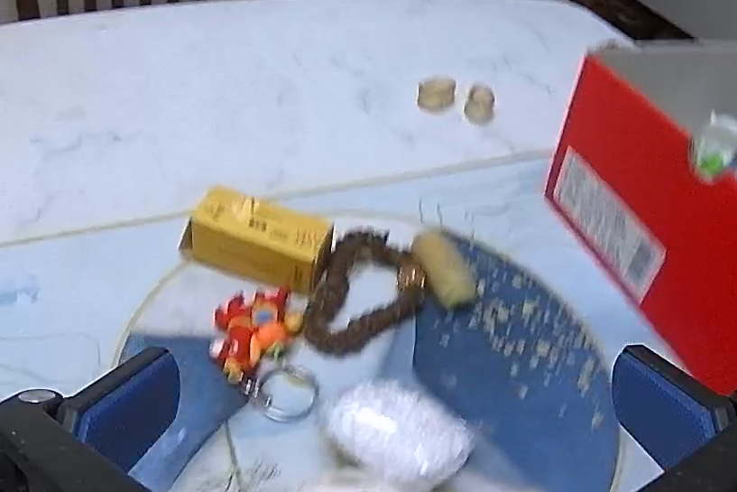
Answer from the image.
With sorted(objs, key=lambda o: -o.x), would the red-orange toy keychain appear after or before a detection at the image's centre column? After.
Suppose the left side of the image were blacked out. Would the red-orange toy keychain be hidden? Yes.
